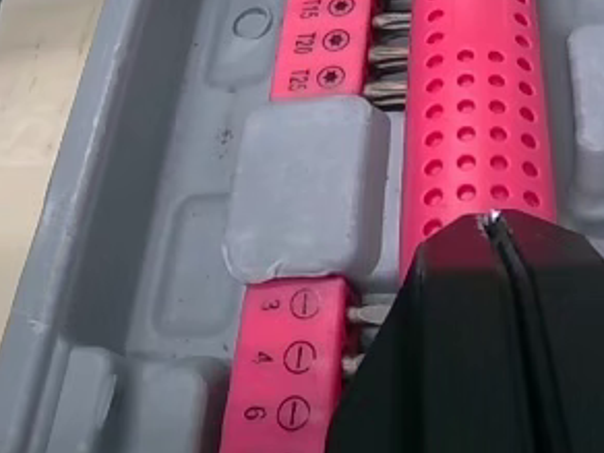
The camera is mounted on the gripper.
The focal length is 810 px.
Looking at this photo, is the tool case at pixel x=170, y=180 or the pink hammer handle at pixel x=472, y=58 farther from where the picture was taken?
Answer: The tool case
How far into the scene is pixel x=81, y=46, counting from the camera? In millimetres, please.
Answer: 188 mm
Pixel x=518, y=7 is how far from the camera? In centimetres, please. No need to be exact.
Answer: 13 cm
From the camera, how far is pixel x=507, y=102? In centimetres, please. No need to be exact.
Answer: 12 cm
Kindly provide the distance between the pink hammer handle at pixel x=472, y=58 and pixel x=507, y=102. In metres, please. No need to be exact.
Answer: 0.01 m
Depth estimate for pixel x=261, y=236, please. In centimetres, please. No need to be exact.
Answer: 13 cm
